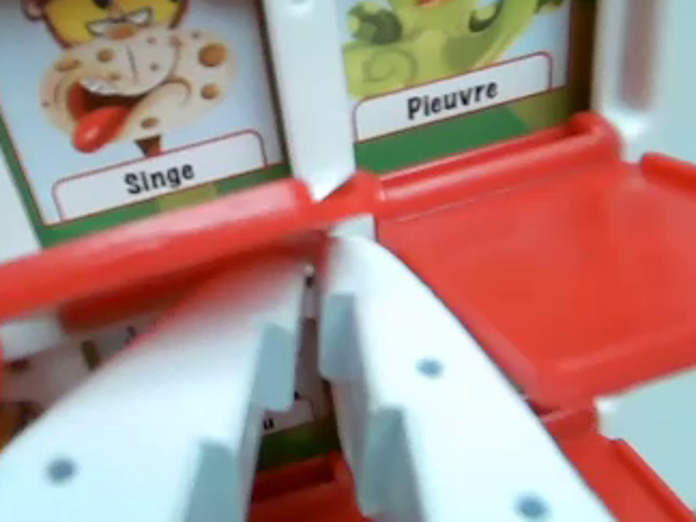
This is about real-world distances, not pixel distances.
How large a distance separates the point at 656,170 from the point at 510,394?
0.103 feet

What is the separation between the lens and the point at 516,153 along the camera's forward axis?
75 mm

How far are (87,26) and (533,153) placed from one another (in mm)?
44

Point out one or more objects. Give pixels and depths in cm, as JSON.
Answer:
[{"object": "Singe card", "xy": [123, 63], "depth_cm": 6.4}]

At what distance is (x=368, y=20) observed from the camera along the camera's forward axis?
6.9cm

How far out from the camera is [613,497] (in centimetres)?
9.1

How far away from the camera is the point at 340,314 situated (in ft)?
0.219

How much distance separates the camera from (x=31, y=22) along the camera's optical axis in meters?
0.059

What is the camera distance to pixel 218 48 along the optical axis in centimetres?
6.6

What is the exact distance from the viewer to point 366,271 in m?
0.068

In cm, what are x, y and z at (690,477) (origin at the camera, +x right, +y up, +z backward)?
(4.7, -3.0, -11.6)

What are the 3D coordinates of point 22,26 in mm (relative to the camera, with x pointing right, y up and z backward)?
(-28, 20, -59)

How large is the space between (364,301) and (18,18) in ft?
0.125

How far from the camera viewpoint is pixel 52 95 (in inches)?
2.49
